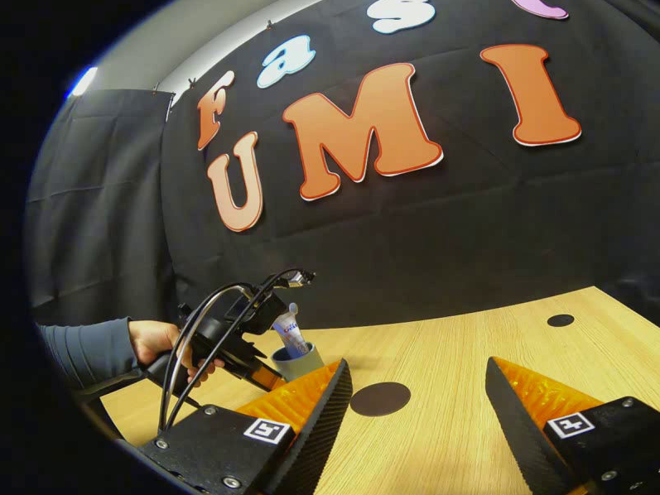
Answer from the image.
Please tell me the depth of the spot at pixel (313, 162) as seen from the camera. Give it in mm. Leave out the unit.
627
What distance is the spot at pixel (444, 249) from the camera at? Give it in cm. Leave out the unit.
52.2
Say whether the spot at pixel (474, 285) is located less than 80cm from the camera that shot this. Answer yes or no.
Yes.
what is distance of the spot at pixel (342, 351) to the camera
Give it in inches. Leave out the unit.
21.4
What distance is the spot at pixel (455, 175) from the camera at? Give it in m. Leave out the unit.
0.467
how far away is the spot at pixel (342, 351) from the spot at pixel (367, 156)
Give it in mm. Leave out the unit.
484
